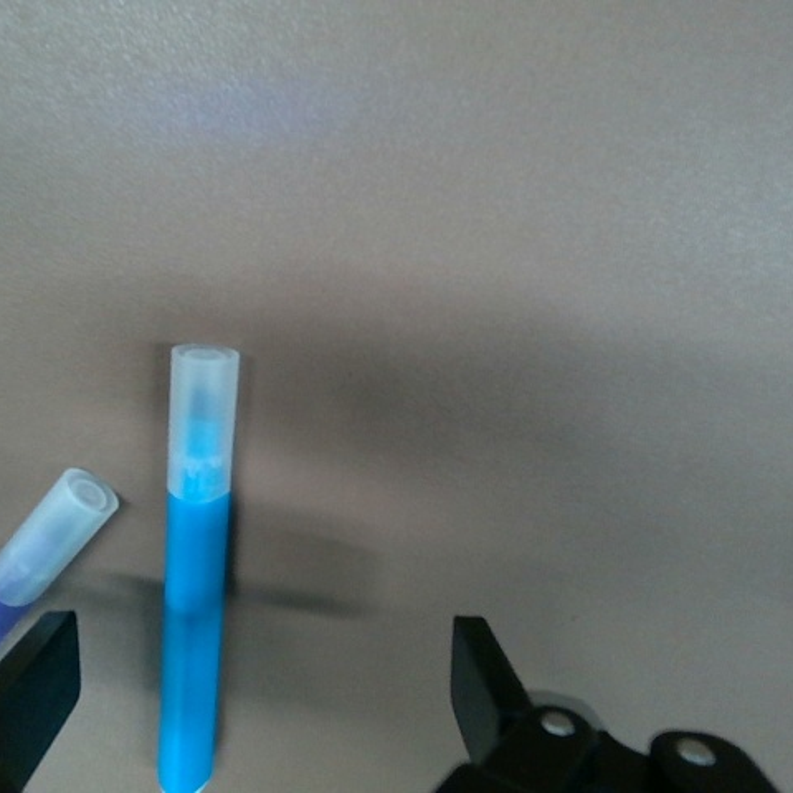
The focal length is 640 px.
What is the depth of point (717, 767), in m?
0.093
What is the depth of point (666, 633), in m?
0.176
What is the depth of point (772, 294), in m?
0.150
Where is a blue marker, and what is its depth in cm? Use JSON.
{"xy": [202, 370], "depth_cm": 14.6}
